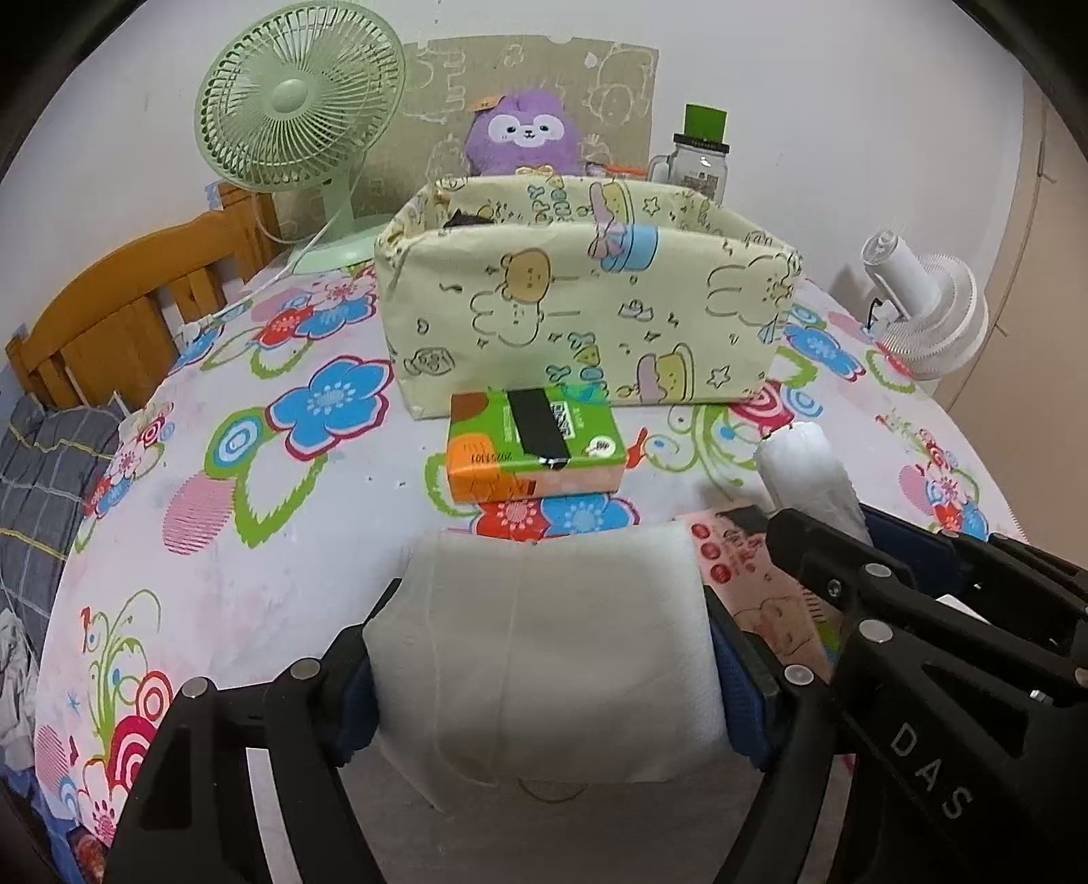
Where is the orange-green tissue pack located with respect to the camera? Answer as x, y, z in cm, with axes x right, y down, z forward.
=> -0.6, -1.3, 16.6
